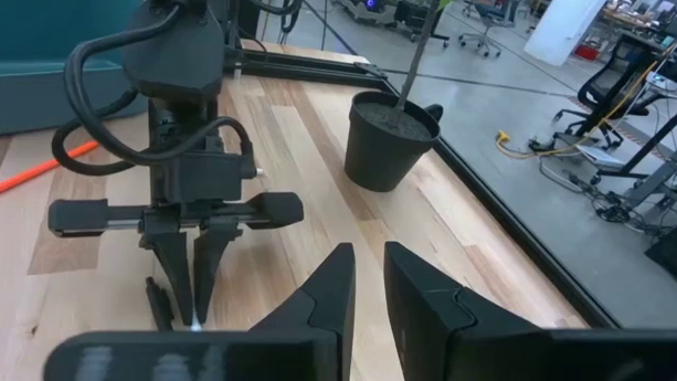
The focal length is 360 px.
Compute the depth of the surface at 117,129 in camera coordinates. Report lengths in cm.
43.6 cm
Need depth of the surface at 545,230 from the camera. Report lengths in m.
2.140 m
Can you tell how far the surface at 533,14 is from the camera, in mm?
5284 mm
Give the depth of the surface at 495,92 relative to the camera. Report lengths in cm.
393.7 cm
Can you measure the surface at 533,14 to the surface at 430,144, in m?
6.127 m
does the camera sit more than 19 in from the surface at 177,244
no
